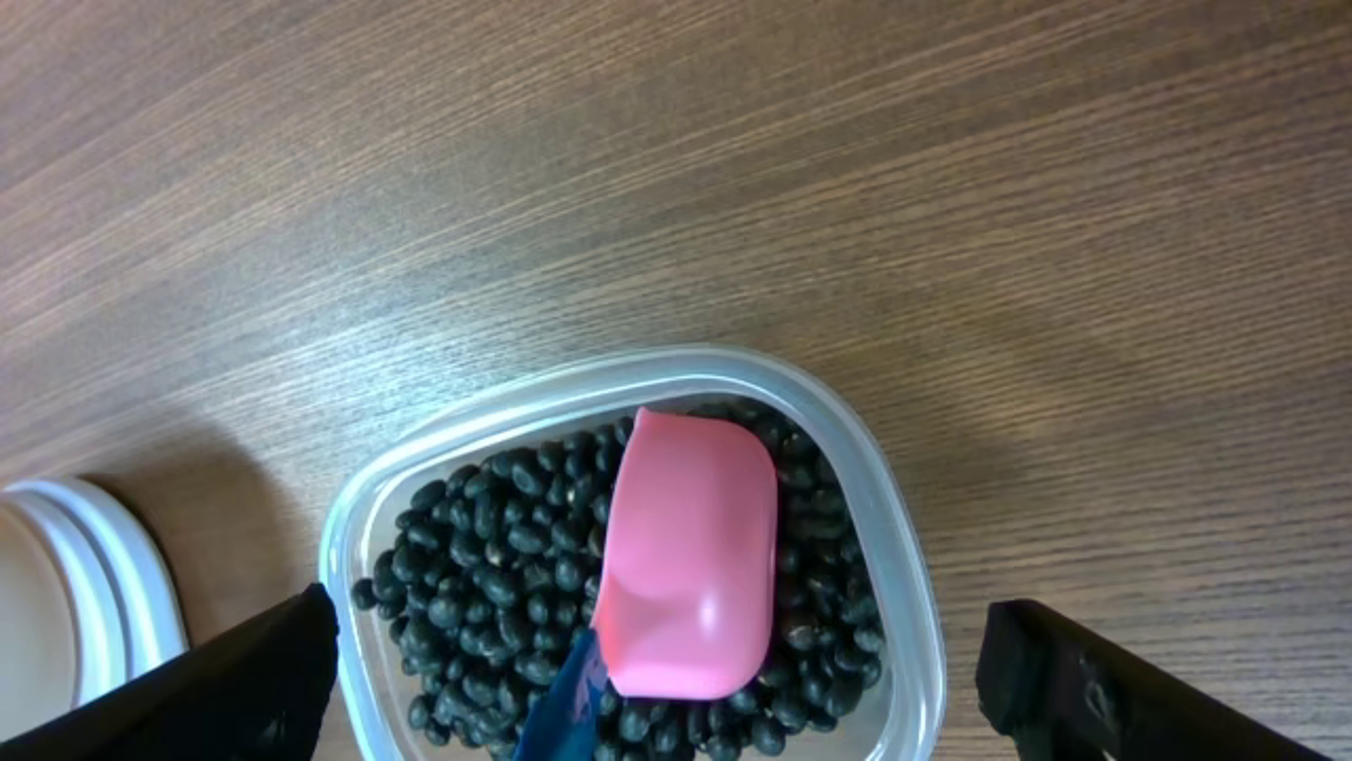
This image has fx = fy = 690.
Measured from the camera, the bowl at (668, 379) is 0.160 m away.
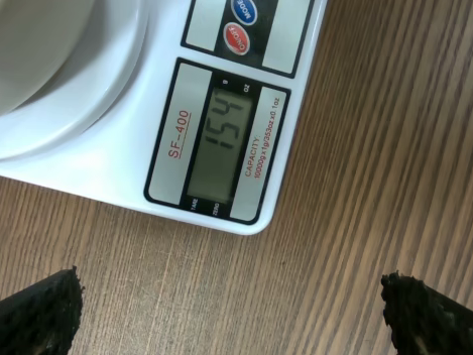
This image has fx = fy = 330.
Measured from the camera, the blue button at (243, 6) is 0.152 m away.
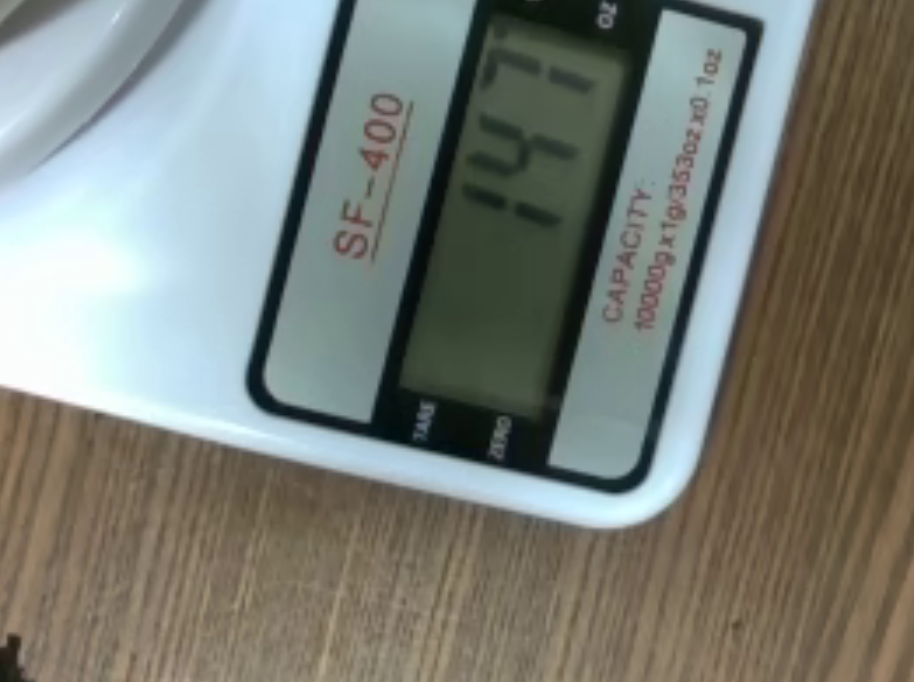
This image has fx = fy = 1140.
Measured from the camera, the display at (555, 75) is 0.153 m away.
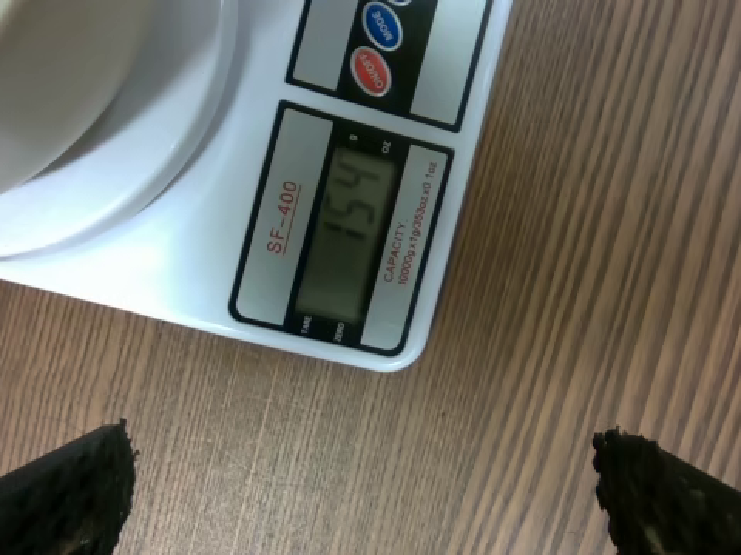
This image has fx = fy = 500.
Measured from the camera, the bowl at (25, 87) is 0.080 m away.
